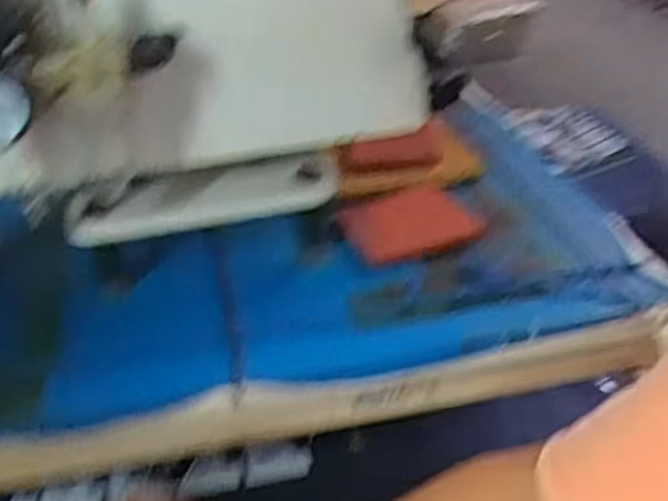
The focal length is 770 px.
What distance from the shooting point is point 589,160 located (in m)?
1.830

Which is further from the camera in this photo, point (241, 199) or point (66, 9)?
point (241, 199)

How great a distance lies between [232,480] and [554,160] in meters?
1.456

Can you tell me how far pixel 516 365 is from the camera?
520 millimetres

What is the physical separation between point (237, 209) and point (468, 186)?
0.230 m

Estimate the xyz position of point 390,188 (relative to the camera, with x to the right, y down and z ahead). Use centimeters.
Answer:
(4.7, -5.2, 65.9)

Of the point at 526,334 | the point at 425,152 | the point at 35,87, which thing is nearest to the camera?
the point at 35,87

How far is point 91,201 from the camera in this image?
51.4 cm

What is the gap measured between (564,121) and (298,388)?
1622mm

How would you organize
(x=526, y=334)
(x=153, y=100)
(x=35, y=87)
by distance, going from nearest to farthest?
(x=35, y=87) < (x=153, y=100) < (x=526, y=334)

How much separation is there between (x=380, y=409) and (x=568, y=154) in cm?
147.6

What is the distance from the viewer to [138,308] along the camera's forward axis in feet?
1.748

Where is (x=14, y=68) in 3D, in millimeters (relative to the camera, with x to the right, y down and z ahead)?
(-170, -97, 400)

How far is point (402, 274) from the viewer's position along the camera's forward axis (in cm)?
55.9

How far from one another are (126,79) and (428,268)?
0.824ft

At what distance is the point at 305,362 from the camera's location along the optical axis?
49.0cm

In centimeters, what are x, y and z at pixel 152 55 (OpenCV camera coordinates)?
(-10.8, -11.5, 45.3)

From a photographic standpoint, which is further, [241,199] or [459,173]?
[459,173]

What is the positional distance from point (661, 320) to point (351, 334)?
7.89 inches

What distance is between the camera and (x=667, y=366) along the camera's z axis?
12.68 inches

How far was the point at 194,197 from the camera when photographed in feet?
1.716

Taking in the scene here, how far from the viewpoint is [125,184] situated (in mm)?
507

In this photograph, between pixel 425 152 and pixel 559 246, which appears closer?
pixel 559 246
